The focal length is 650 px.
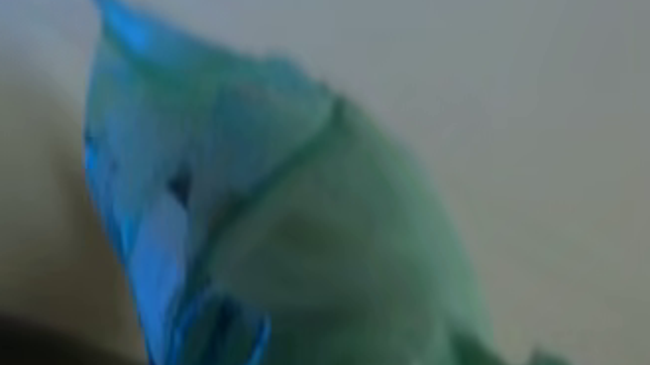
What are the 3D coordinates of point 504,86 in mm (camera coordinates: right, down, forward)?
(52, -28, 198)

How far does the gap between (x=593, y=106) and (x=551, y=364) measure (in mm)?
160

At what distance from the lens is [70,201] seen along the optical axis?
0.666 ft

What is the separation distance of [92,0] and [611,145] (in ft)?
0.554

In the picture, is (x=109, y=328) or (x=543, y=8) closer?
(x=543, y=8)

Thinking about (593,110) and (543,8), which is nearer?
(543,8)

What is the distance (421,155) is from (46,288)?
0.145 metres

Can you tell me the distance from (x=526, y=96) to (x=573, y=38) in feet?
0.070

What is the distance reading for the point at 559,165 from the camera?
227mm

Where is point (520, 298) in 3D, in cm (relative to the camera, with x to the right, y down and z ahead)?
(7.9, 4.8, 28.0)

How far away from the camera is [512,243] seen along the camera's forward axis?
0.253 m

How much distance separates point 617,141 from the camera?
0.222 metres

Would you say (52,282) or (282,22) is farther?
(52,282)

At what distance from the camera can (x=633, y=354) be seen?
32.8 cm

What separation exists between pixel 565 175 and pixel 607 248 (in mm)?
51

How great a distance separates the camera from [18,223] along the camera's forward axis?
0.206 metres

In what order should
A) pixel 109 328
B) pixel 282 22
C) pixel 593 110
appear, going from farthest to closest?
pixel 109 328, pixel 593 110, pixel 282 22

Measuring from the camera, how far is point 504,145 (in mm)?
216

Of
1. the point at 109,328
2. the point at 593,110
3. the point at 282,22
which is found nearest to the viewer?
the point at 282,22

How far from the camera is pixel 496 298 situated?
275 mm

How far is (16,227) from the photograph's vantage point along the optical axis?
0.208 meters

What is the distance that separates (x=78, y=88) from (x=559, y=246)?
0.609 feet

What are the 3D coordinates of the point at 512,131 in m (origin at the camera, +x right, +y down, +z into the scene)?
(0.058, -0.016, 0.212)
